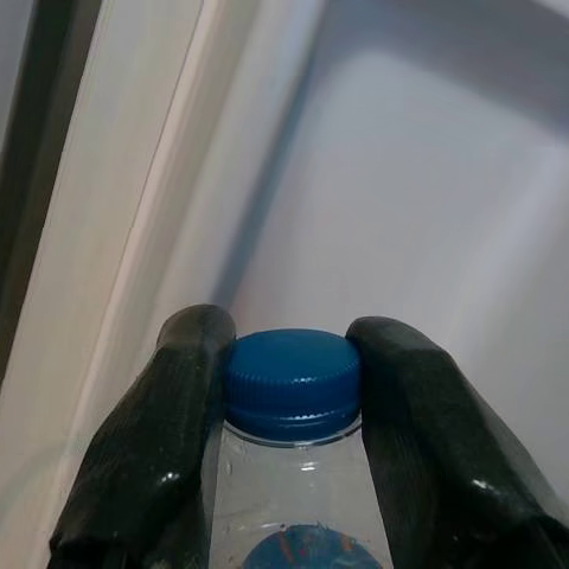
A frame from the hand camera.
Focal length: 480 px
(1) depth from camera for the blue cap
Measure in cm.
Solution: 8.2
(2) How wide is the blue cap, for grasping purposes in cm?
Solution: 2.4
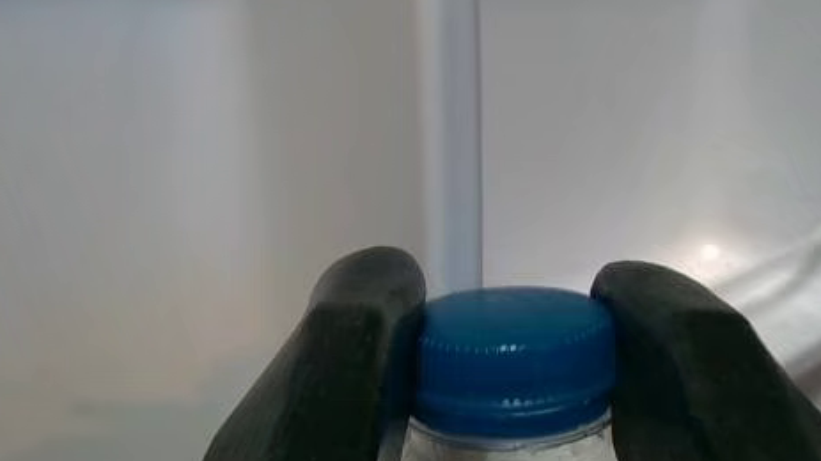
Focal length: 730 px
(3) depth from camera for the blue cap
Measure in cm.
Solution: 8.5
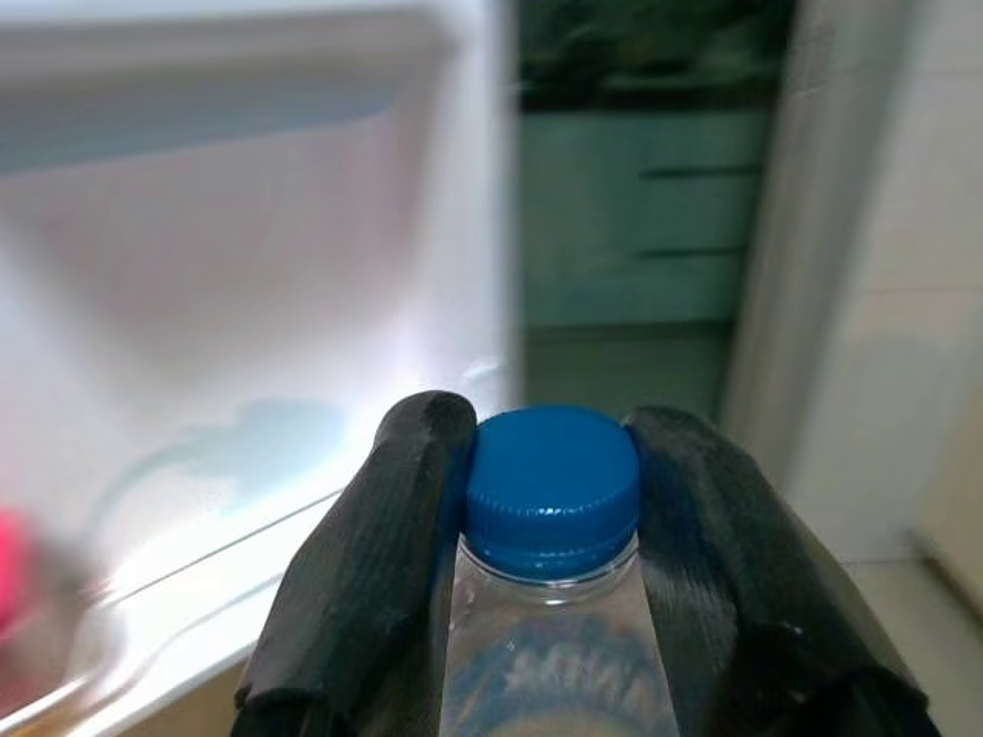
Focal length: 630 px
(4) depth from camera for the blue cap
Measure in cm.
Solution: 8.6
